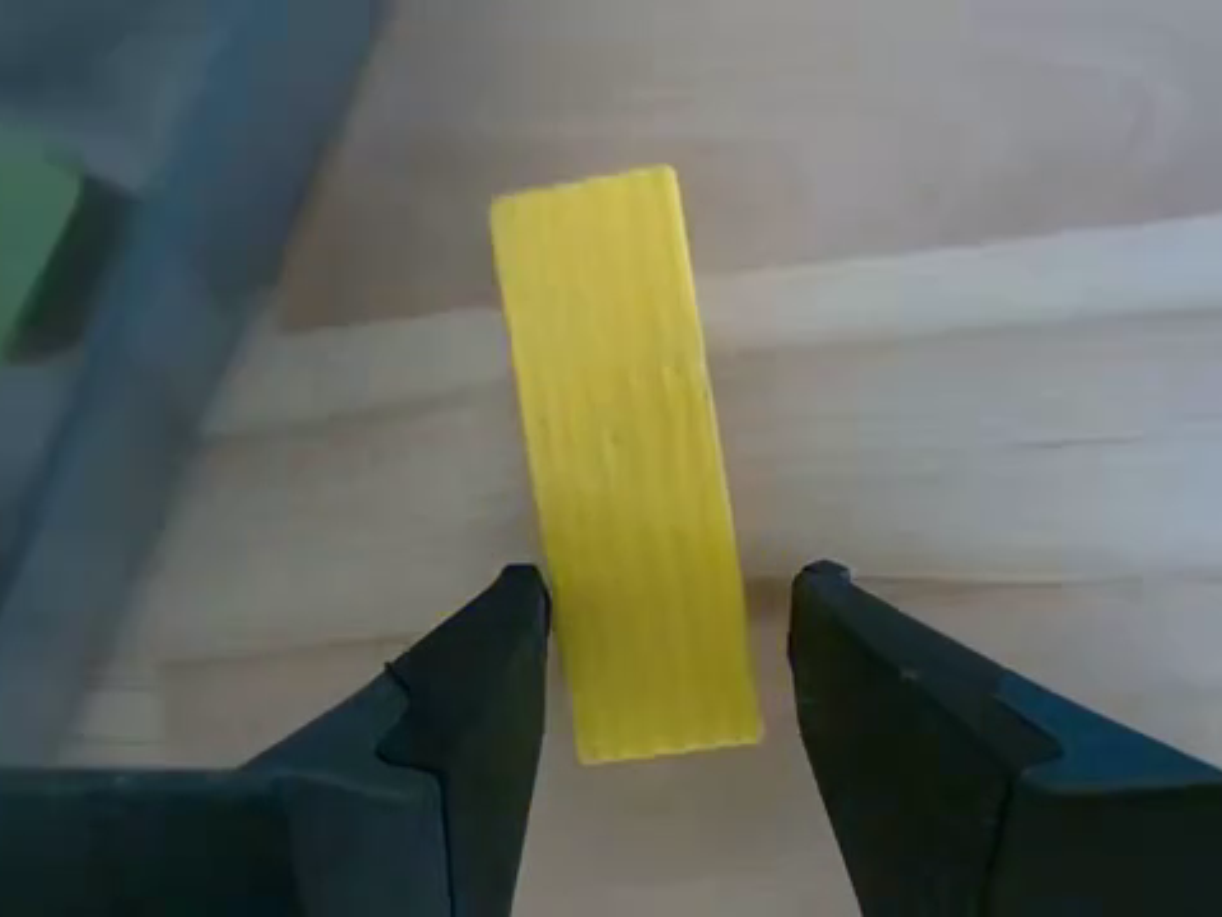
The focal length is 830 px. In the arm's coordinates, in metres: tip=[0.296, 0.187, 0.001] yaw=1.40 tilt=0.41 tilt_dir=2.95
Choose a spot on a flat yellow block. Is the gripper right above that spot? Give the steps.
Flat yellow block: at (622, 459)
Spot straight below the gripper: (656, 608)
Error right in the picture ≈ -0.004 m
Error up in the picture ≈ 0.020 m
Picture right, in the arm's axes = (cos(yaw), sin(yaw)) = (cos(1.40), sin(1.40)) = (0.170, 0.985)
Picture up, in the arm's axes = (-sin(yaw), cos(yaw)) = (-0.985, 0.170)
Move = error right · picture right + error up · picture up = -0.004 · (0.170, 0.985) + 0.020 · (-0.985, 0.170) = (-0.020, -0.001) m
Target = tip + move = (0.296, 0.187) + (-0.020, -0.001) = (0.276, 0.186) m
Distance to move = √((-0.020)² + (-0.001)²) = 0.02002 m
Lined up (within 0.02 m)? 0.02002 ≥ 0.02, so no
